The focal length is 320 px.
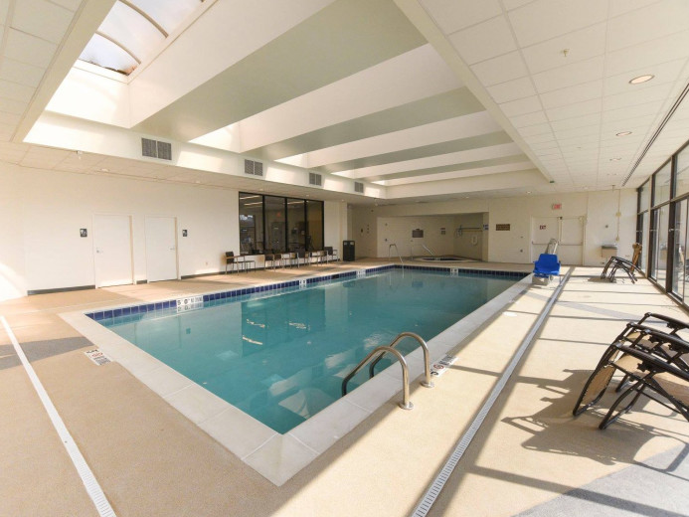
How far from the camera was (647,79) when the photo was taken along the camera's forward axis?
3.07 metres

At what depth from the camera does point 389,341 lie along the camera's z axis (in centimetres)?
455

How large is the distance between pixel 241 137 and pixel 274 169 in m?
1.50

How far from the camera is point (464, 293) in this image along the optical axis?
7.95 meters

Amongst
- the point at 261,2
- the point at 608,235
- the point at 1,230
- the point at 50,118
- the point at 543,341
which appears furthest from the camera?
the point at 608,235

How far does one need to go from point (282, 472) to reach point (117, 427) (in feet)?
3.97

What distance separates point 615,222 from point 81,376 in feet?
46.2

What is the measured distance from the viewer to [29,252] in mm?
6210

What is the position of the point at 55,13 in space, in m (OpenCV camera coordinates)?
(-1.98, -1.68, 2.15)

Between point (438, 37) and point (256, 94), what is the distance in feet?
8.31

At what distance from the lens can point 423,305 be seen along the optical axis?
22.0 ft

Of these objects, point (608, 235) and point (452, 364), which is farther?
point (608, 235)

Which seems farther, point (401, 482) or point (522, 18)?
point (522, 18)

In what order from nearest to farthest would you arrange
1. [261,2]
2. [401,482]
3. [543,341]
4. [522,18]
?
[401,482] → [522,18] → [261,2] → [543,341]

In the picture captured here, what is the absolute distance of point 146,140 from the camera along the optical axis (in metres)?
5.65

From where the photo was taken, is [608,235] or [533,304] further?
[608,235]

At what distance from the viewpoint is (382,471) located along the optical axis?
5.30ft

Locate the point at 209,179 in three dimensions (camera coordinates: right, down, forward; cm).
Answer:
(-328, -191, 771)

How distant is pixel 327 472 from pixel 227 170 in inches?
263

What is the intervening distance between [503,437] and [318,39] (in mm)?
3509

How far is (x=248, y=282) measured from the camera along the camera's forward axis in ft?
26.1

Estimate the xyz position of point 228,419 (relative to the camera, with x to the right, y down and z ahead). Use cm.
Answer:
(-78, 107, 213)

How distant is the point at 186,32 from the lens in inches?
144
